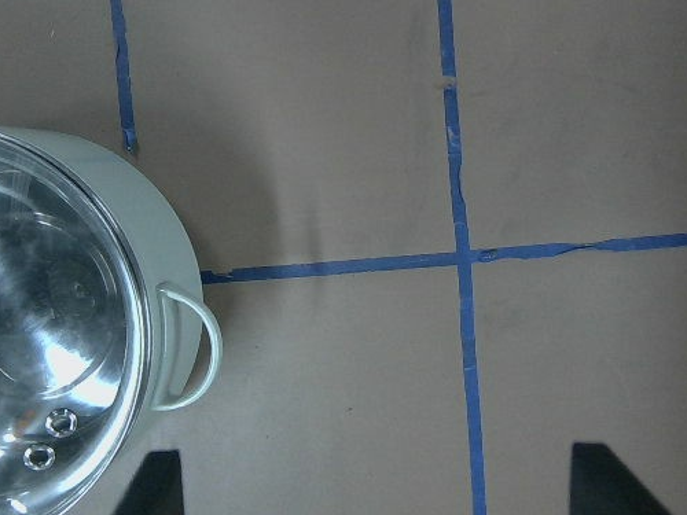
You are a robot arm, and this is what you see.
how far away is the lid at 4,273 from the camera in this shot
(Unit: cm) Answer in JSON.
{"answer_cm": 45.1}
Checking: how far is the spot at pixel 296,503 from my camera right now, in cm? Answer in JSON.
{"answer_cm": 50.1}
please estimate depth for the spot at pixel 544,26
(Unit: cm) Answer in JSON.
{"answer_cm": 46.1}
